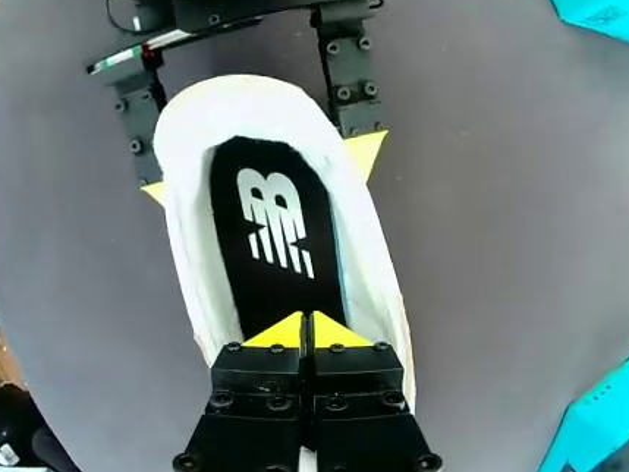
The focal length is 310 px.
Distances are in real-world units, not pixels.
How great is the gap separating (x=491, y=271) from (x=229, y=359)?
19.3cm

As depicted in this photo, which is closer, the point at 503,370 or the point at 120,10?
the point at 120,10

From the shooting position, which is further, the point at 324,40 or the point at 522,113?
the point at 522,113

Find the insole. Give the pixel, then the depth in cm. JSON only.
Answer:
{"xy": [266, 227], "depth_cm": 14.8}

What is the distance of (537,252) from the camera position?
19.8 centimetres

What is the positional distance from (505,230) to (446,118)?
0.301 ft

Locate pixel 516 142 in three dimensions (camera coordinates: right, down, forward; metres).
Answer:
(0.149, -0.063, 0.183)

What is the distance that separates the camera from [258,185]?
5.62 inches

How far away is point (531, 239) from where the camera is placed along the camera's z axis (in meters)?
0.20

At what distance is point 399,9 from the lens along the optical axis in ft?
0.55

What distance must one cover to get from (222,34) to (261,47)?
0.03m

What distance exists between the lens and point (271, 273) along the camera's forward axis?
0.15m

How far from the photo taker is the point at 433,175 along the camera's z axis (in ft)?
0.61

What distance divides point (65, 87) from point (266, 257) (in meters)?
0.22

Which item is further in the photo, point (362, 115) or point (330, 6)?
point (362, 115)

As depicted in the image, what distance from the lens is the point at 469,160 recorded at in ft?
0.61

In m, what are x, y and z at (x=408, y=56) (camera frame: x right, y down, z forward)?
(0.064, -0.117, 0.173)

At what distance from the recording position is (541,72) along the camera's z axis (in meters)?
0.17
